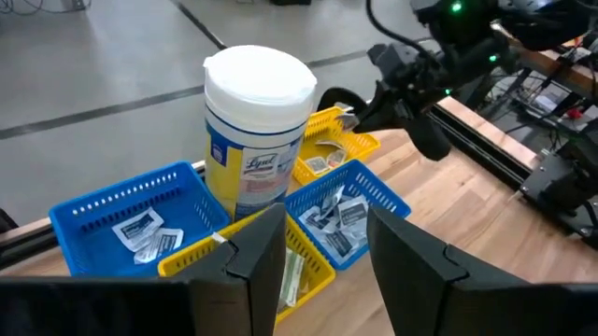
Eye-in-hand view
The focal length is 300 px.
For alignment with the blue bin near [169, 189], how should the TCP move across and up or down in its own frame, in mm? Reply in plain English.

In the gripper's frame, pointing the fingers straight at the blue bin near [169, 189] calls for a shift of 185 mm to the left and 105 mm down.

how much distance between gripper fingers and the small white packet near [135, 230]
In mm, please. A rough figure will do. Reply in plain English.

The gap is 339 mm.

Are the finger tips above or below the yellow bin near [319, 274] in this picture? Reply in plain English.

In the picture, the finger tips are above the yellow bin near [319, 274].

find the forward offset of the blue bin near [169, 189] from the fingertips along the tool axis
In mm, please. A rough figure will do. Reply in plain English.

The blue bin near [169, 189]: 269 mm.

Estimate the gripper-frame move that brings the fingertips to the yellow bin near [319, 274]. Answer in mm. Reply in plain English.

Measured from the fingertips in the end effector's frame, the yellow bin near [319, 274] lies 10 mm to the right, 176 mm down and 189 mm forward.

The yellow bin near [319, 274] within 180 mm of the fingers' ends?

Nope

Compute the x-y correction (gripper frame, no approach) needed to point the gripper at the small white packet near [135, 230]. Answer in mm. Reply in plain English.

Move 214 mm to the left and 139 mm down.

